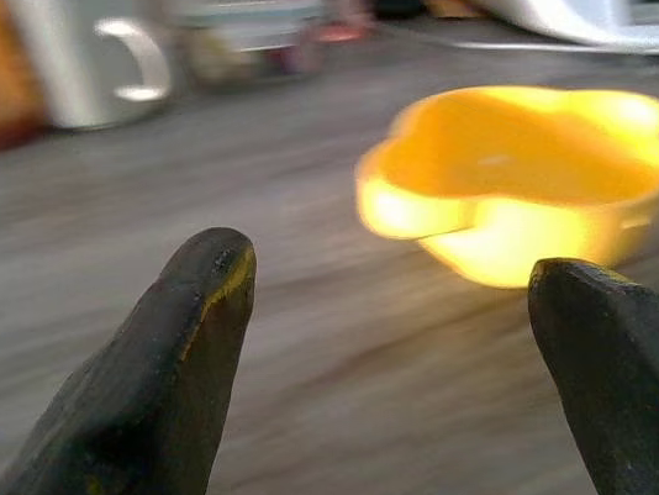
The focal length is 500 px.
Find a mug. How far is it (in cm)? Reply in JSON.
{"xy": [100, 61], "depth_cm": 29.4}
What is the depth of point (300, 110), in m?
0.338
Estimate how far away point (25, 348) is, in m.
0.175
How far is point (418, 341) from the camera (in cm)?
17.6
